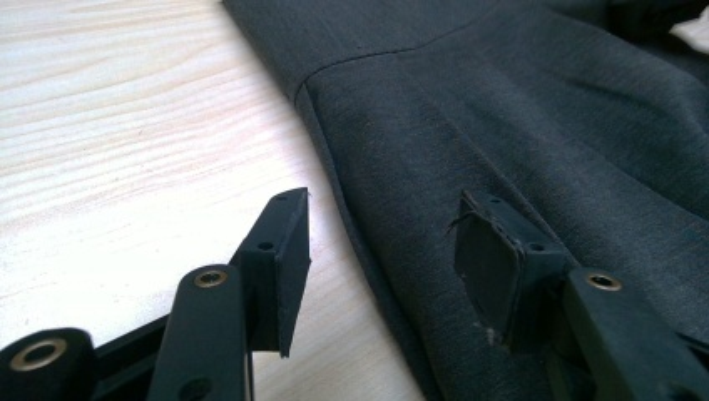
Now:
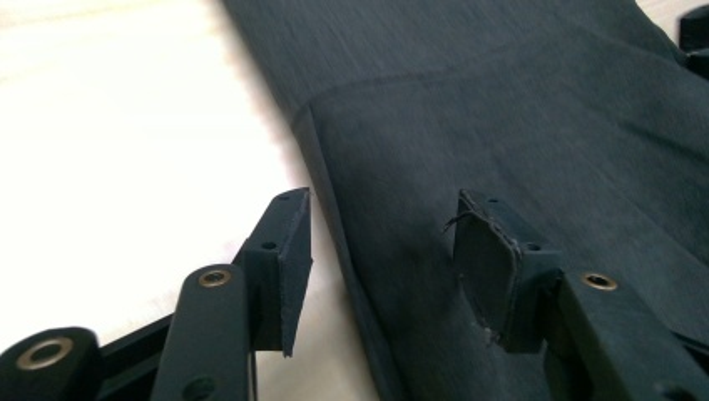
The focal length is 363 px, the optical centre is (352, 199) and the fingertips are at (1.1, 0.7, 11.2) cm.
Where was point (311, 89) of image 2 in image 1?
[304, 70]
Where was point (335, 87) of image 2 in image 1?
[324, 67]
